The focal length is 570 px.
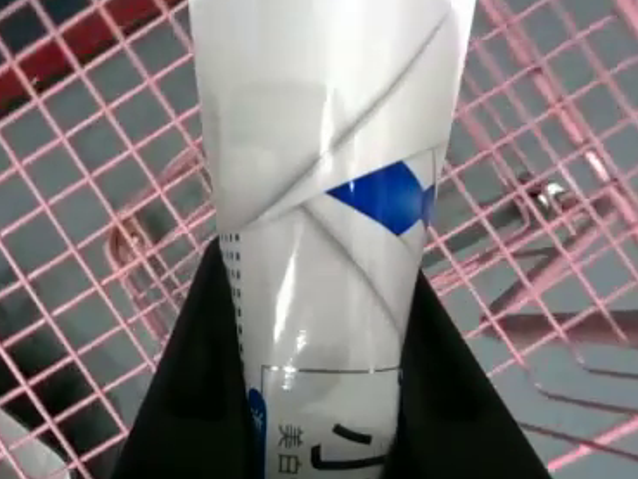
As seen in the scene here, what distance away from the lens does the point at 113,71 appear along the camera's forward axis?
86.9cm

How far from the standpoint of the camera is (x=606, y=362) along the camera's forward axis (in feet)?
2.949

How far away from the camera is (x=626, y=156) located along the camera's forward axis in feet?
3.065

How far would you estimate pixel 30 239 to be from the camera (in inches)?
33.41

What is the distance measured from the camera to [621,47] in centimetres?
93.8

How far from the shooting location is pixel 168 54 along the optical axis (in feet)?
2.873

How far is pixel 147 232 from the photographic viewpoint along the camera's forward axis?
0.788 meters

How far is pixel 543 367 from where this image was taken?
0.887m
